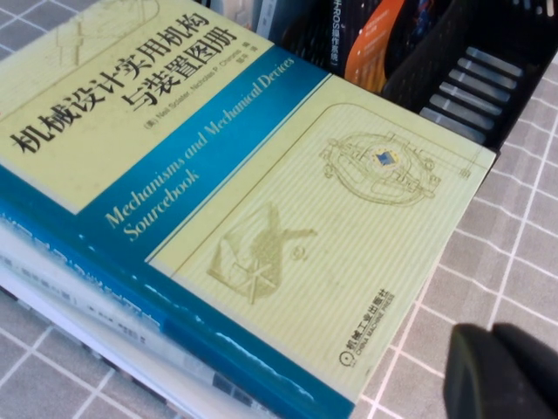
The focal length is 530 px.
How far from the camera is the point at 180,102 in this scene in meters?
0.311

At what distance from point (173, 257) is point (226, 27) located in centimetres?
17.9

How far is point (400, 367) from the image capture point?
347 mm

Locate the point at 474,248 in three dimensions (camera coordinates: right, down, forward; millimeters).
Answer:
(152, 21, 408)

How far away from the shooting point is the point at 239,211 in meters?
0.271

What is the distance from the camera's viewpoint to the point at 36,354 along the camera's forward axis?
324 millimetres

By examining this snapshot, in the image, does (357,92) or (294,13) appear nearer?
(357,92)

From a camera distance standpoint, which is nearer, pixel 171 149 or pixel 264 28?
pixel 171 149

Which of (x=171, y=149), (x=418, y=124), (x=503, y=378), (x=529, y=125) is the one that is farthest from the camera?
(x=529, y=125)

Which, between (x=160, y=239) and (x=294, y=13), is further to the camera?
(x=294, y=13)

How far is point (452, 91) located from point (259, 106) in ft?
0.889

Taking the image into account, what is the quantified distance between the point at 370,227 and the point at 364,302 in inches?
1.72

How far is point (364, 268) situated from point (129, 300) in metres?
0.113

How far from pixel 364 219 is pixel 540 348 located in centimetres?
17.8

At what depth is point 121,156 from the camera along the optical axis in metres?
0.283

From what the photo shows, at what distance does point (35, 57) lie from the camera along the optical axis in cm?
31.8

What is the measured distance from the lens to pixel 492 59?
21.57 inches

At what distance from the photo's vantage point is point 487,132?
19.05 inches

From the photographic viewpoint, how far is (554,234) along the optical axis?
425mm

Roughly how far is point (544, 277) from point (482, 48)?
27.1 cm

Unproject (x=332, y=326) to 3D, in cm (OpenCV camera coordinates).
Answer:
(2.5, 4.8, 24.1)

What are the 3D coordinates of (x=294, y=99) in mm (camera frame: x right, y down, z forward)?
(10, -74, 323)

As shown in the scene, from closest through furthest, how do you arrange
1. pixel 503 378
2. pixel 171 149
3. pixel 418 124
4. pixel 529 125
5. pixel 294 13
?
pixel 503 378, pixel 171 149, pixel 418 124, pixel 294 13, pixel 529 125
